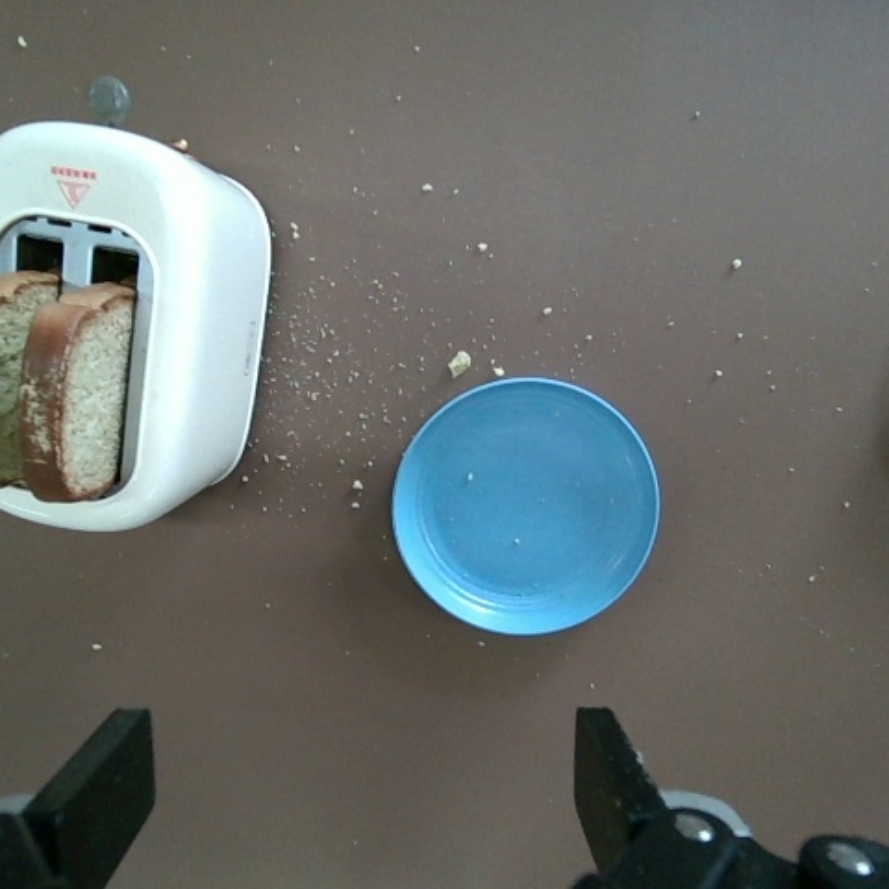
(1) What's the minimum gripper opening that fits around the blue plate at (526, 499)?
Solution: 19.6 cm
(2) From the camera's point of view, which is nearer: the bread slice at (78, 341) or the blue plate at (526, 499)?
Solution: the bread slice
